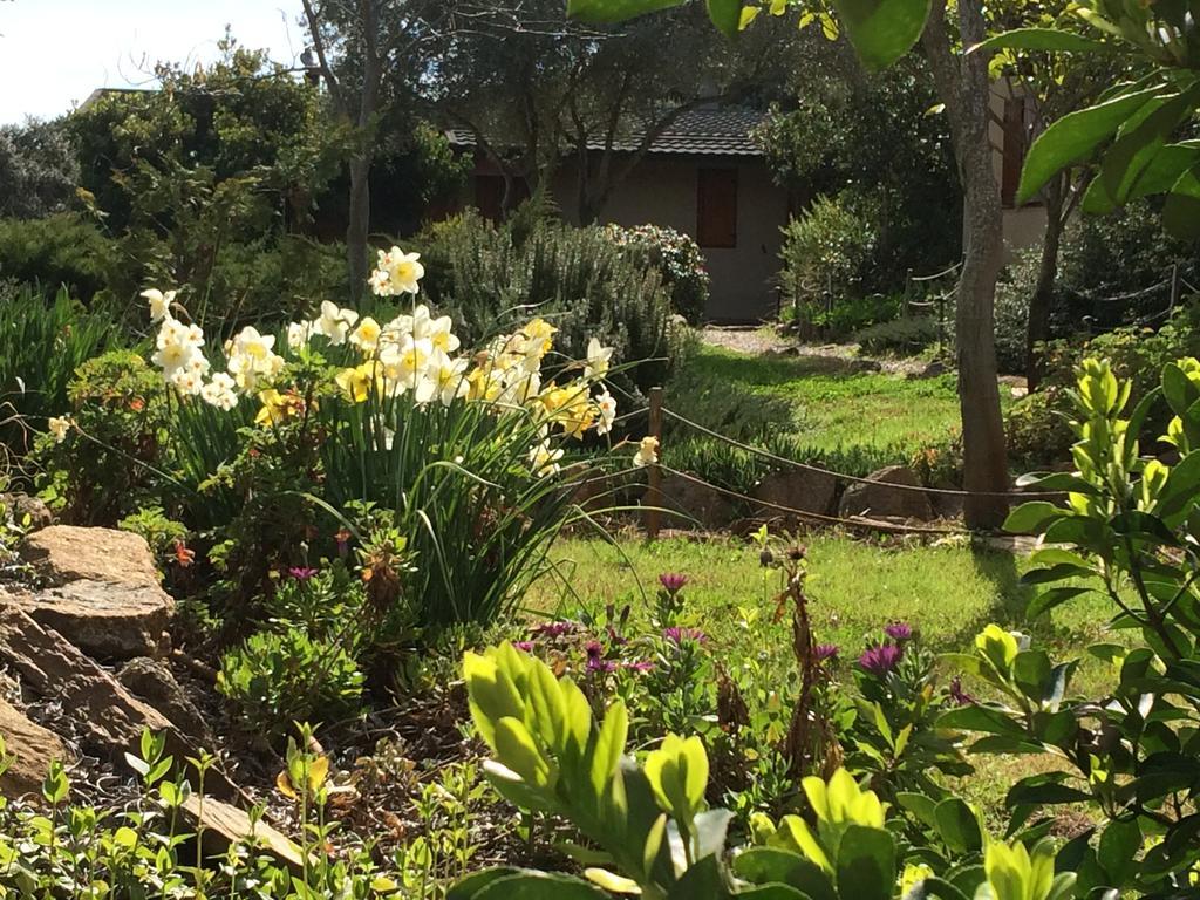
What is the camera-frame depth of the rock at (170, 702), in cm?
294.1
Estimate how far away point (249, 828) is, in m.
2.430
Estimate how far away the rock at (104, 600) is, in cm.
319.1
